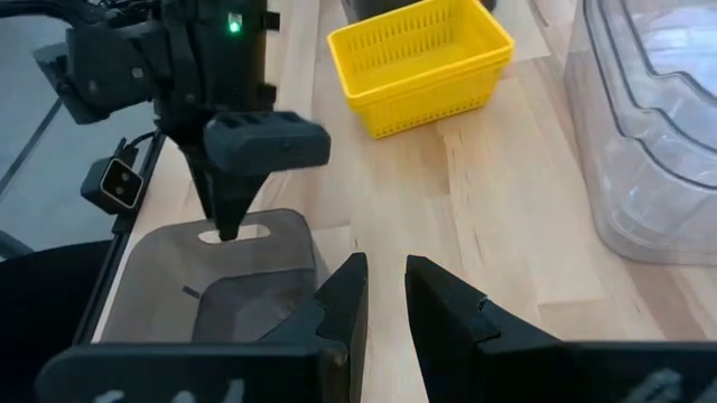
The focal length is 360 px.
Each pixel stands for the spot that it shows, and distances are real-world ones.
Straight-line distance, the spot at (574, 265) to the spot at (660, 254): 5.3 cm.
Measured from the camera, the spot at (574, 265) is 26.9 cm away.
The actual distance between the spot at (37, 97) and the spot at (655, 162) is close to 275.8 cm.
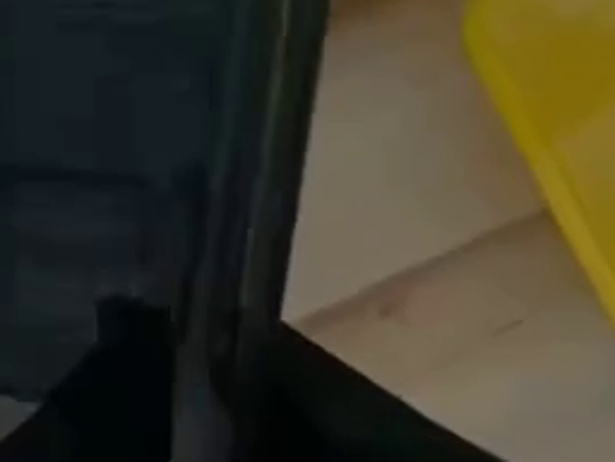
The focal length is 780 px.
Straight-line distance, the spot at (486, 323) to the spot at (92, 143): 12.7 cm.
Measured from the camera, the spot at (371, 220) is 22.7 cm away.
The actual distance between the spot at (34, 162) and the spot at (371, 220) is close to 9.5 cm.
